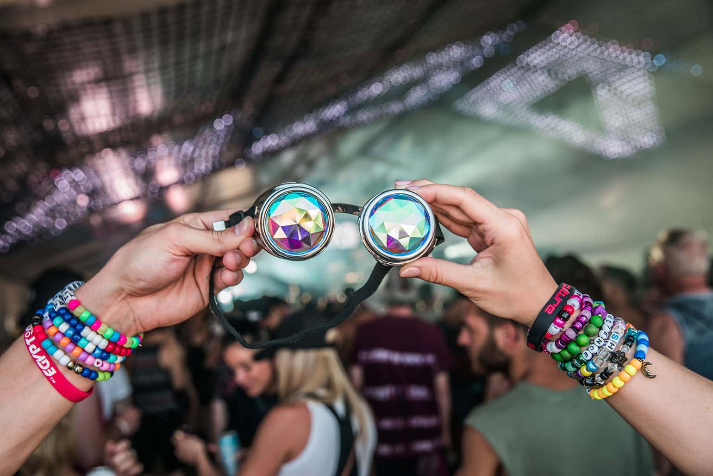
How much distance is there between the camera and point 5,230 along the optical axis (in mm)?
4648

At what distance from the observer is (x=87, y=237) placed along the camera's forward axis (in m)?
5.85

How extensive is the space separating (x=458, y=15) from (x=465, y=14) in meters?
0.07

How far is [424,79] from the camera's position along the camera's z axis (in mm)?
4918

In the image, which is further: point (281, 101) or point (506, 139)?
point (506, 139)

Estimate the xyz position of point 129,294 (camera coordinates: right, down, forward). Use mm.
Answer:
(-477, 119, 1070)

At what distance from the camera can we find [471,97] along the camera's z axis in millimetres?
6078

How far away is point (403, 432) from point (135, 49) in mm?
2551

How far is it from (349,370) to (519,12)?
126 inches

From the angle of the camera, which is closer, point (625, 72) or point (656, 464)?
point (656, 464)

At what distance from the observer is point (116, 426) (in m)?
2.62

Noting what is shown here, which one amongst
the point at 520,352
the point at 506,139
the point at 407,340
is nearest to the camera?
the point at 520,352

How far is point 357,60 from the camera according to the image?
3.77 m

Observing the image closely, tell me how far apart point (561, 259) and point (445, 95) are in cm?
454

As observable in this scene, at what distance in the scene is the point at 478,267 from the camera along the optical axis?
1.01 m

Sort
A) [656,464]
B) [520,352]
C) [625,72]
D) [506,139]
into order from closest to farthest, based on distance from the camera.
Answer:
1. [520,352]
2. [656,464]
3. [625,72]
4. [506,139]

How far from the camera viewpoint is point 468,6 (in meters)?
3.43

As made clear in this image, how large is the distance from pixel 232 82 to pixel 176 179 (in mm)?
1664

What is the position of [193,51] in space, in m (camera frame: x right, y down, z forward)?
(-0.87, -1.00, 2.73)

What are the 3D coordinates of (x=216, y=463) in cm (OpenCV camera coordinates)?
(-65, 105, 238)

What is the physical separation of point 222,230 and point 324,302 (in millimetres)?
3907

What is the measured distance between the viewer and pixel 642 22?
4.52 metres

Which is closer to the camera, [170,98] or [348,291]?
[348,291]
